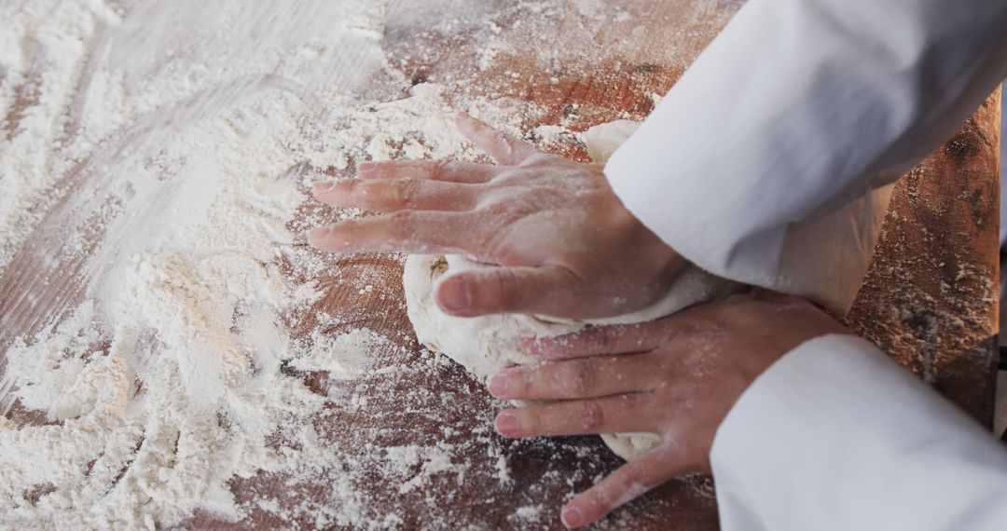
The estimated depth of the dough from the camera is 0.470m.
